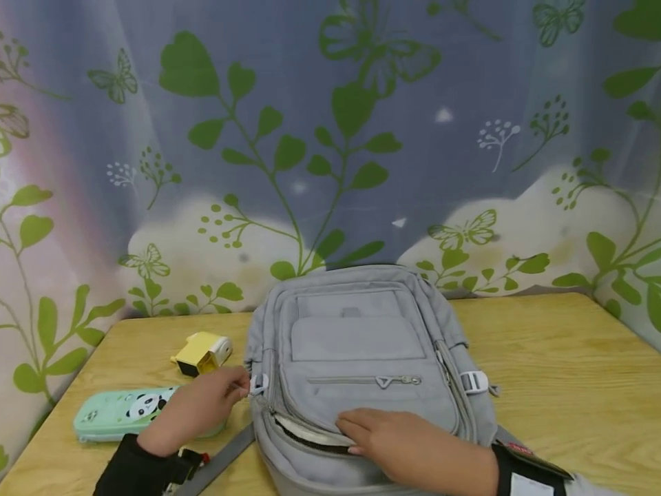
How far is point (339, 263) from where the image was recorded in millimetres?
705

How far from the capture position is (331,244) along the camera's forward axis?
669mm

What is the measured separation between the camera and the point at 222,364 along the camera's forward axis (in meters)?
0.602

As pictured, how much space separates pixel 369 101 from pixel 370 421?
0.465 m

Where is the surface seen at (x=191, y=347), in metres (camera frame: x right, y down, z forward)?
(-0.243, 0.194, 0.590)

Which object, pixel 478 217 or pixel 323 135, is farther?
pixel 478 217

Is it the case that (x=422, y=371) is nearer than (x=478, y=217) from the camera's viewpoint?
Yes

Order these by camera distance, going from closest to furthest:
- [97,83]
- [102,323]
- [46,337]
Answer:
[97,83]
[46,337]
[102,323]

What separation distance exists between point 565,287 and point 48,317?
3.239 ft

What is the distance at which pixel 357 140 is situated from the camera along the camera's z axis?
21.54 inches

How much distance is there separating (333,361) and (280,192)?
307 millimetres

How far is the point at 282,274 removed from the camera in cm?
68.9

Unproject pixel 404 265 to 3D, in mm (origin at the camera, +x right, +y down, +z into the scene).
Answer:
(146, 39, 705)

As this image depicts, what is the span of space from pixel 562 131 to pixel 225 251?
58.6 centimetres

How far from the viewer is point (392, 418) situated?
1.245 ft

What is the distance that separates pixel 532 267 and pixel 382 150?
401mm

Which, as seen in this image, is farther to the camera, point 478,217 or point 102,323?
point 102,323

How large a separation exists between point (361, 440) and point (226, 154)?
44.9cm

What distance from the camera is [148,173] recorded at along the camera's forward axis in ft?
1.766

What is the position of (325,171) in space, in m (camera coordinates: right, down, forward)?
(-0.009, -0.139, 0.565)

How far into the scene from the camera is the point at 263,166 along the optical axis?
0.532 metres

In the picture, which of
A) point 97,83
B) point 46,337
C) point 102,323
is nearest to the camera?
point 97,83

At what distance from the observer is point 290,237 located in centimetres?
63.2
